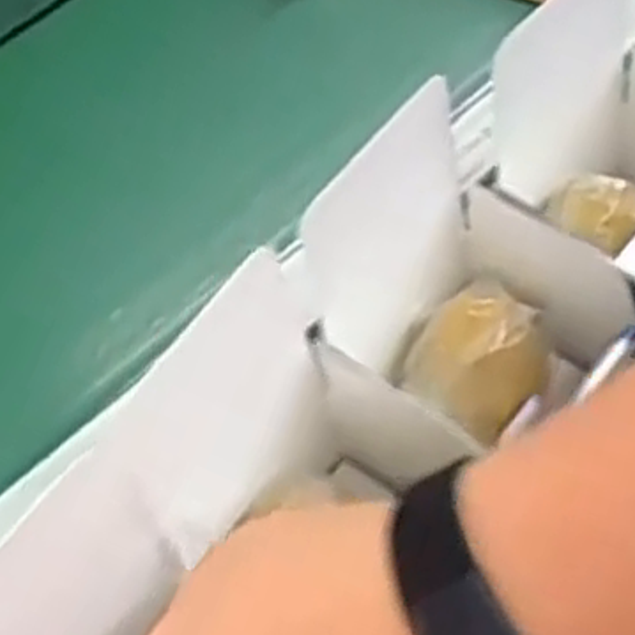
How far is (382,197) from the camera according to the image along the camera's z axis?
1.350 feet

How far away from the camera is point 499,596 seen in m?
0.256

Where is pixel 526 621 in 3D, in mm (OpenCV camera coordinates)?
(44, 64, 255)

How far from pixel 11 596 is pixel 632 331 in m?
0.223

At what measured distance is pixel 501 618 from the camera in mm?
256

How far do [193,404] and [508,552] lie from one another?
0.444 feet

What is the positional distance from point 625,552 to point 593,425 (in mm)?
27

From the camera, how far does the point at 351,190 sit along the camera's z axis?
39.0 centimetres

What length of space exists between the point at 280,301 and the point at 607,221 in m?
0.144

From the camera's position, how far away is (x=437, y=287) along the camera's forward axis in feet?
1.516

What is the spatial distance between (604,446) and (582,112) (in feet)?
0.802

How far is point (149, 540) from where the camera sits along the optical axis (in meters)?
0.374

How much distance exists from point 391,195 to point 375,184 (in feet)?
0.052

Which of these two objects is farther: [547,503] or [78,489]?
[78,489]

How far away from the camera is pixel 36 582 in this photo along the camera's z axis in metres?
0.341

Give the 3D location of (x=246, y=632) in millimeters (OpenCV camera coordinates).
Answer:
(-16, 73, 284)

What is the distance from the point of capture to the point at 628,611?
0.821 ft

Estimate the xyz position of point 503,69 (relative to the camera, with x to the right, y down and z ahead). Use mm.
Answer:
(69, -92, 424)

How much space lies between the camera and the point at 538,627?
25.4 centimetres
